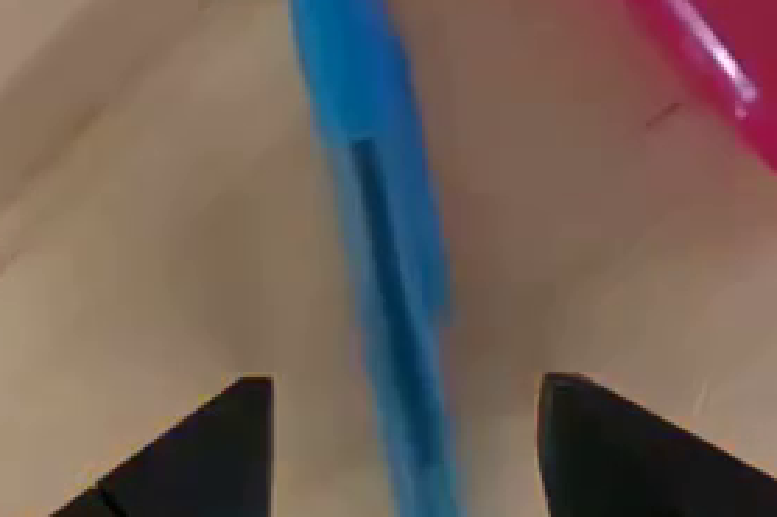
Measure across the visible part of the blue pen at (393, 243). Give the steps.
Physical size ≈ 1.1 cm
Edges: (347, 253), (440, 234)
Apparent size = √((440 − 347)² + (253 − 234)²) = 95 px
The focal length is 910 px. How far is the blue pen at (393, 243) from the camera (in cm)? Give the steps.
Depth = focal length × physical size / apparent size = 910 × 1.1 / 95 = 10.5 cm
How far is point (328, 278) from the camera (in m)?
0.110
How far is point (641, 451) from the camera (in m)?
0.080
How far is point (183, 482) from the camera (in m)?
0.076
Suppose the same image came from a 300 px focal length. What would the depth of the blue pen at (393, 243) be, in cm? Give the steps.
Depth = focal length × physical size / apparent size = 300 × 1.1 / 95 = 3.5 cm
